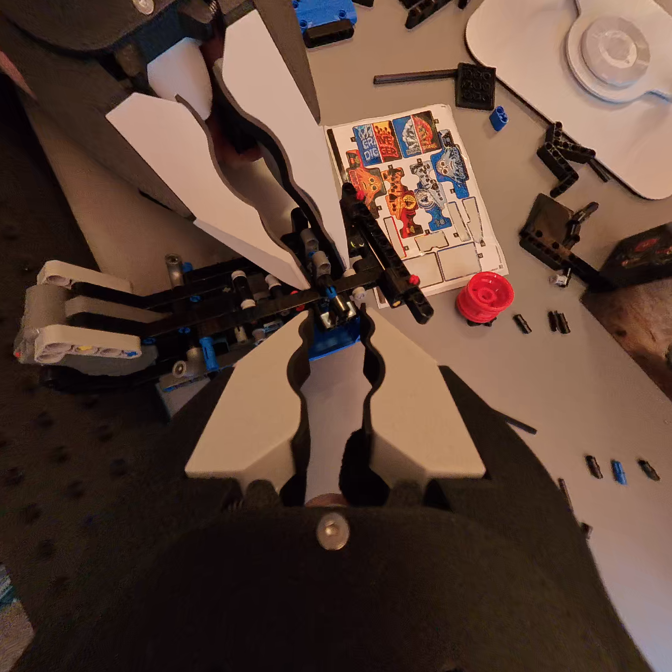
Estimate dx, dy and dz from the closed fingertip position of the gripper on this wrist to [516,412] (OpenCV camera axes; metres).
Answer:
(0.134, 0.072, 0.058)

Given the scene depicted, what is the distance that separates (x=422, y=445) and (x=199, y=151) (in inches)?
5.13

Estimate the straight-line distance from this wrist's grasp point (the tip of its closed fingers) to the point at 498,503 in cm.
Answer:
11.2

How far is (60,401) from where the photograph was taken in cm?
15.9

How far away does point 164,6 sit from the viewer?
9.2 cm

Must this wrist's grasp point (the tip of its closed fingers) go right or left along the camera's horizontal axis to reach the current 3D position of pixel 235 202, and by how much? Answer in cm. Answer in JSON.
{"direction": "left", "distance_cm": 4.3}

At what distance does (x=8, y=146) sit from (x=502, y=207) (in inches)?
13.30

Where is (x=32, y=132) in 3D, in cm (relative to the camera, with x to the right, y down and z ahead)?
(-20.1, -13.5, 18.6)

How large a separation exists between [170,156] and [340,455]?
185 millimetres

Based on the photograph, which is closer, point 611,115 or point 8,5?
point 8,5

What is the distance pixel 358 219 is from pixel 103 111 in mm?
114

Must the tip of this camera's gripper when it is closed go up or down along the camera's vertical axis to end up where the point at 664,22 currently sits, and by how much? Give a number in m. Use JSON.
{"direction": "up", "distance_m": 0.265}

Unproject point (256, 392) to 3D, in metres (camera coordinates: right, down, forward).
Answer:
(-0.023, 0.017, 0.082)

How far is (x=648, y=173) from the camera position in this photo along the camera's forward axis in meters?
0.24

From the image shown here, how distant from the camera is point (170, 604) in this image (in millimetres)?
41

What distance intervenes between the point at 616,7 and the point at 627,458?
38.3 centimetres

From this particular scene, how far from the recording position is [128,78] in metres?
0.10

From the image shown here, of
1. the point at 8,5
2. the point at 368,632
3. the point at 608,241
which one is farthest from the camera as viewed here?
the point at 608,241

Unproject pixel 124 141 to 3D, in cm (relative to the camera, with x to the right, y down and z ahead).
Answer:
(-7.6, -7.0, 10.2)

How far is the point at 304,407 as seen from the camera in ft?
0.26

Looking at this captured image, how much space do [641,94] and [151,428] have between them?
0.46 metres

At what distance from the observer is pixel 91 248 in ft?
0.61

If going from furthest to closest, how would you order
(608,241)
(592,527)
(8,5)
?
(608,241) → (592,527) → (8,5)

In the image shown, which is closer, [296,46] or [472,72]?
[296,46]

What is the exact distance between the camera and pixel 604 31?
236 millimetres

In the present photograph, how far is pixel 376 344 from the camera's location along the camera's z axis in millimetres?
103
